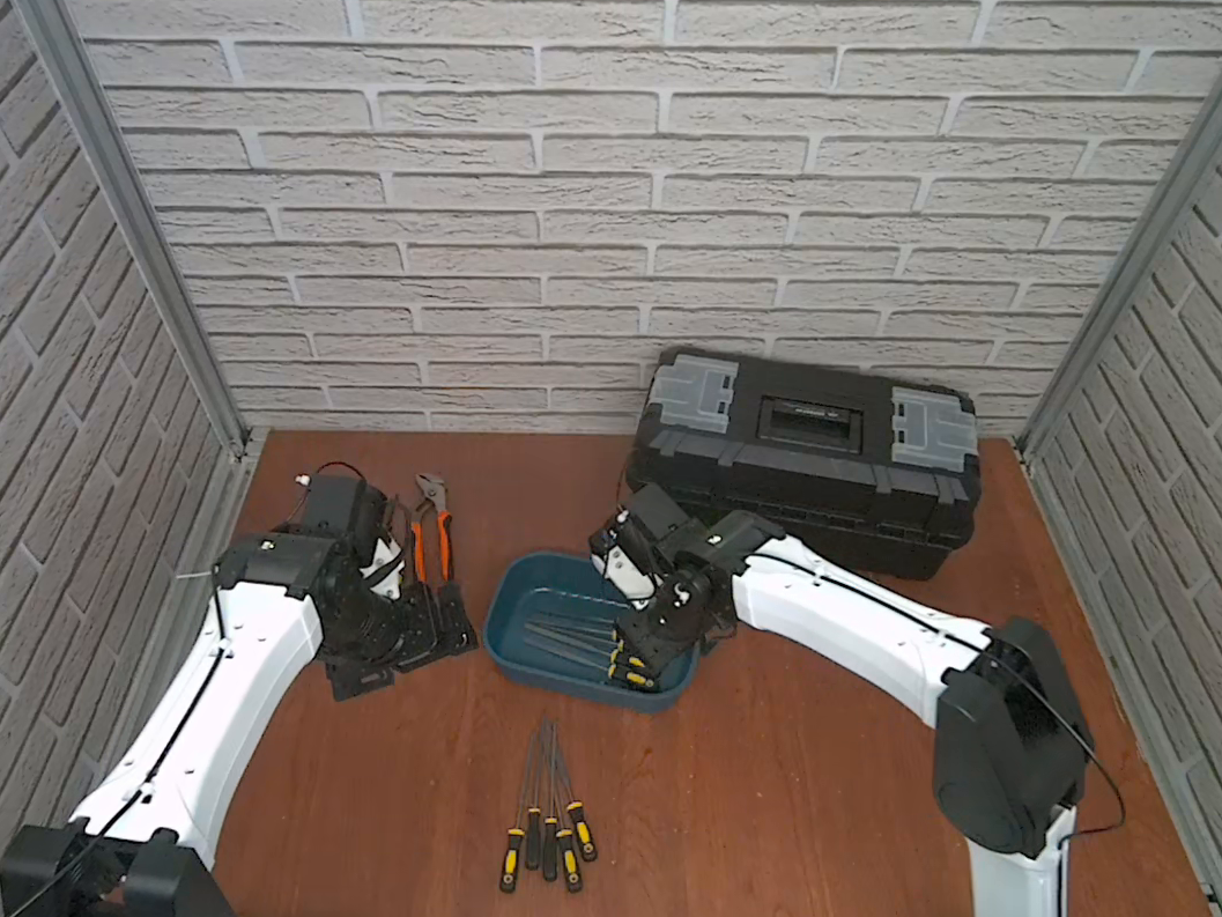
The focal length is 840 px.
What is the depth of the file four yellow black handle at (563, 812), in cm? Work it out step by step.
Physical size ≈ 16.2 cm
Edges: (550, 735), (576, 890)
Size in the image = √((576 - 550)² + (890 - 735)²) = 157 px
Distance from the camera = focal length × physical size / size in the image = 840 × 16.2 / 157 = 86.7 cm
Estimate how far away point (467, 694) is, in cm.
97.2
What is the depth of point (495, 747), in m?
0.931
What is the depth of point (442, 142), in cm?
93.4
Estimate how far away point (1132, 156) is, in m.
0.943
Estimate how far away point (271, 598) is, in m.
0.545
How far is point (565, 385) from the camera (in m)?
1.204
